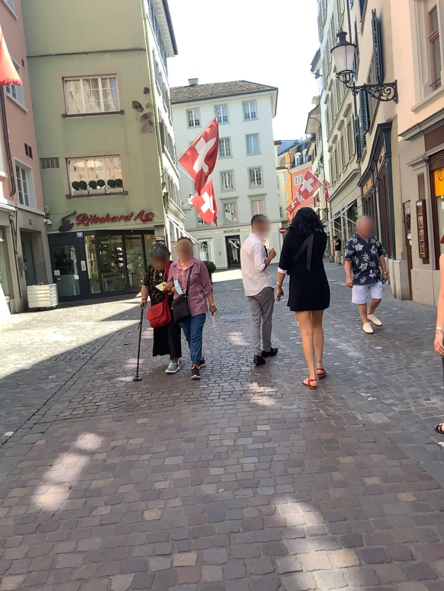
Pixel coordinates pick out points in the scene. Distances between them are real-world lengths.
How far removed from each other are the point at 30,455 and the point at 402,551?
101 inches

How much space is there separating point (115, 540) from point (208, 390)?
2.41 meters

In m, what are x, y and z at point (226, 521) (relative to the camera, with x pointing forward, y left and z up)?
(2.41, -0.02, -1.12)

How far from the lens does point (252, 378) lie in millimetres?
4973

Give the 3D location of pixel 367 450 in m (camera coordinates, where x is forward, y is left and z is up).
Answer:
(3.15, -0.93, -1.00)

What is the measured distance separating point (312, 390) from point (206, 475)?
6.00 ft

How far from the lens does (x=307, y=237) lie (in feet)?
15.1

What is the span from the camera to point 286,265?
471 centimetres

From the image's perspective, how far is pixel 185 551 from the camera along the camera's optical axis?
2.20m

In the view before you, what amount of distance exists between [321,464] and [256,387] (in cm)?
171

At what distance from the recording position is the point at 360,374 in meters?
4.88

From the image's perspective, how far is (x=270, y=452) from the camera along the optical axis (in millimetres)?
3197

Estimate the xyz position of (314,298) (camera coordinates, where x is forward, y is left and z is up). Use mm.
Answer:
(4617, -861, -38)

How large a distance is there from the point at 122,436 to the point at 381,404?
208cm

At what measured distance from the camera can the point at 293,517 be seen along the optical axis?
2.42 meters

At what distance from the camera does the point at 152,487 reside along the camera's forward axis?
2.84 m

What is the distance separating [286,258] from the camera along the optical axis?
4707 millimetres
